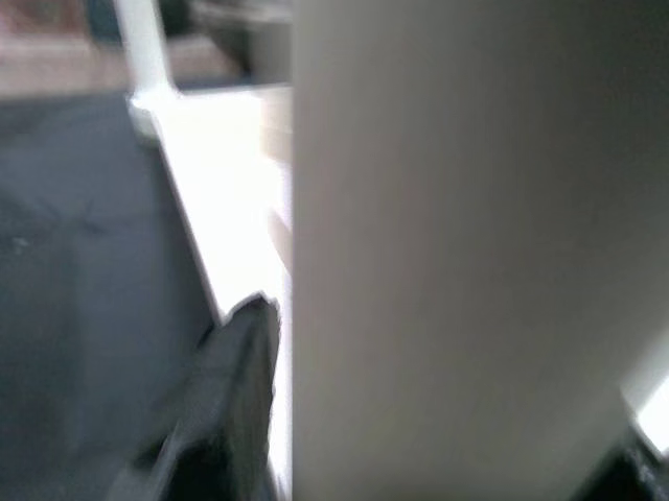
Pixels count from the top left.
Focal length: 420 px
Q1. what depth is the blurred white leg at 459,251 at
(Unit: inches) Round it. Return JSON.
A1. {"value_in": 2}

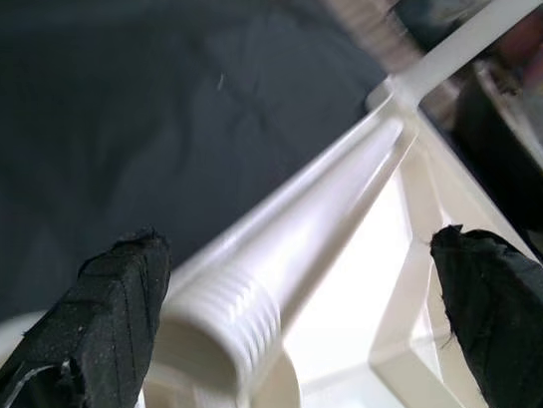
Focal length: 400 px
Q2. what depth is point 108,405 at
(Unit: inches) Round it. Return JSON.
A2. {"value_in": 3}

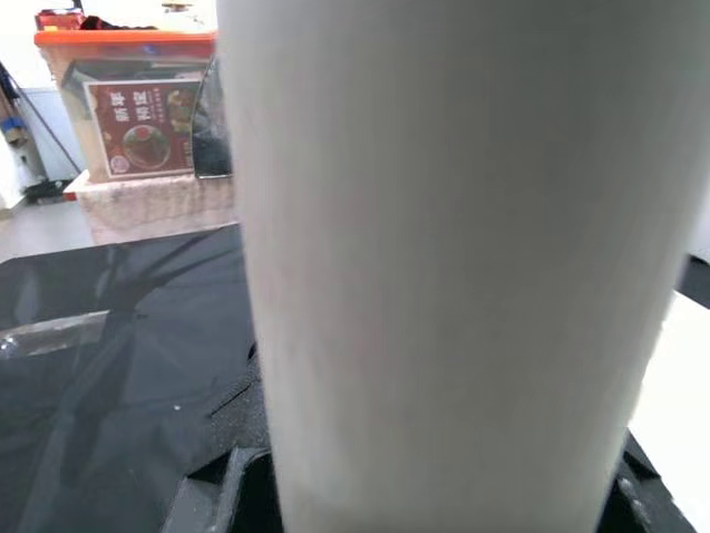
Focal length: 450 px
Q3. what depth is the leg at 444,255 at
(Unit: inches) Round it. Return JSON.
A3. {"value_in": 2}

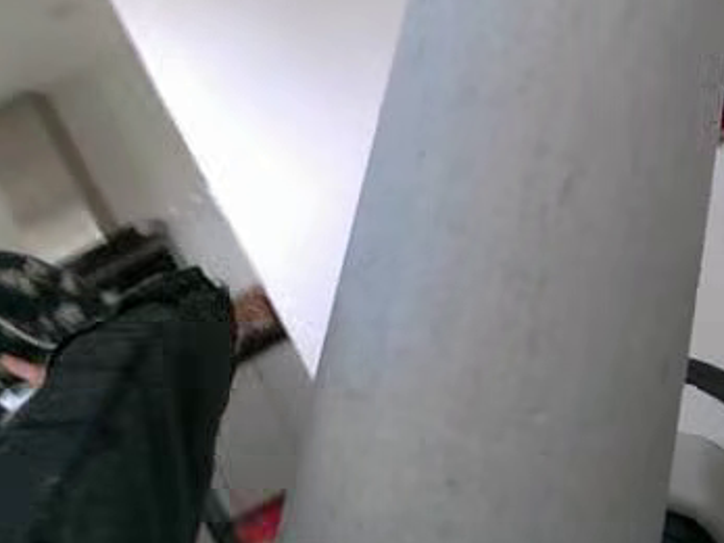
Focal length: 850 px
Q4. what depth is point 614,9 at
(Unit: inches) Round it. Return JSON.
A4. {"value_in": 3}

